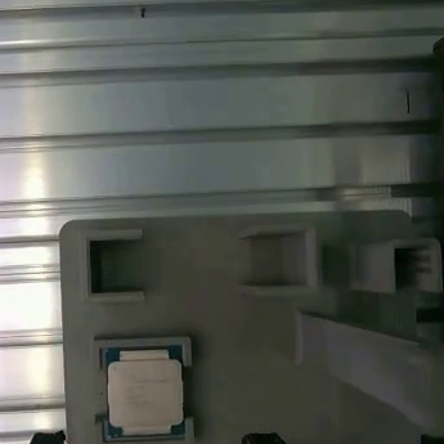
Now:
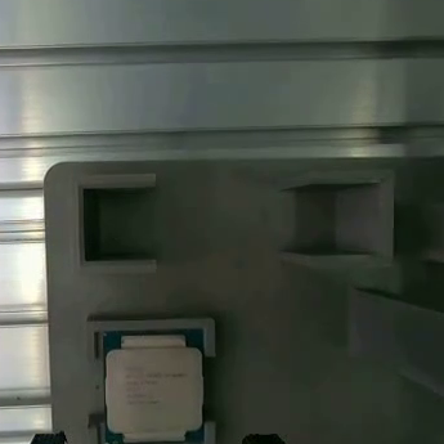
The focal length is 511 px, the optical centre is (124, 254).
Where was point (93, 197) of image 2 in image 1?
[96, 246]
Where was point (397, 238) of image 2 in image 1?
[330, 273]
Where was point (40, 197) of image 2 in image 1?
[56, 246]
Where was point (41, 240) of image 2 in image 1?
[57, 279]
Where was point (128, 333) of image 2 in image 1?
[124, 349]
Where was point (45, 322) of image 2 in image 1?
[60, 342]
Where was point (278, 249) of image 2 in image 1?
[239, 282]
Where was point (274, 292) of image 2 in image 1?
[237, 316]
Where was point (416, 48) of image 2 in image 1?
[338, 129]
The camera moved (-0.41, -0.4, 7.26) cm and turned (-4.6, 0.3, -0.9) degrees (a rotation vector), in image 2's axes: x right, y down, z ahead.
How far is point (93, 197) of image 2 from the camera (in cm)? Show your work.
Match in image 1: (96, 246)
Lens distortion: small
Without the rotation = (96, 246) rotated by (4.6, -0.3, 0.9) degrees = (94, 204)
Parallax in y = 204 - 197 = 7 px, too small to triangulate
Depth ≈ 21.8 cm
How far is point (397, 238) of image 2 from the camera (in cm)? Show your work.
Match in image 1: (330, 273)
Lens distortion: small
Without the rotation = (330, 273) rotated by (4.6, -0.3, 0.9) degrees = (327, 235)
Parallax in x = 327 - 397 = -70 px
Pixels from centre = 327 - 124 = 203 px
Depth = (focal length × move right - pixels from centre × move ahead) / parallax = (511 × (-0.41) - 203 × 7.26) / (-70) = (-209.51 - 1473.78) / (-70) = -1683.29 / (-70) = 24.0 cm
